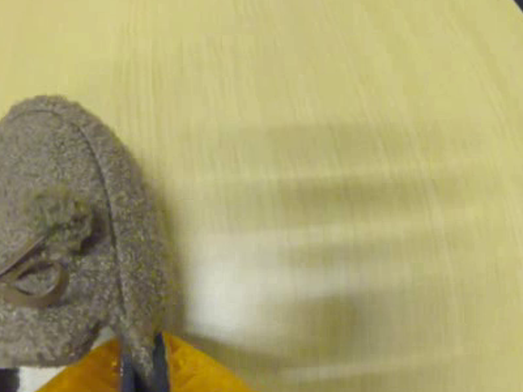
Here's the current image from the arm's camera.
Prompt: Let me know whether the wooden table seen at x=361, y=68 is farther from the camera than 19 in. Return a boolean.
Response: false

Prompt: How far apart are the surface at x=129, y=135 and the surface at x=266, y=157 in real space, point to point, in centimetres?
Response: The distance is about 8.2 cm.

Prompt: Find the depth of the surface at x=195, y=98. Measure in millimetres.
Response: About 247 mm.

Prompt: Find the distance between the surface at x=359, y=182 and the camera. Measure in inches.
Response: 8.9 in or so.

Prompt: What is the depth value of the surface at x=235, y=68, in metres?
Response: It's about 0.254 m away.

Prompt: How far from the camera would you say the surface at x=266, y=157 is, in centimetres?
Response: It's about 23.2 cm away.

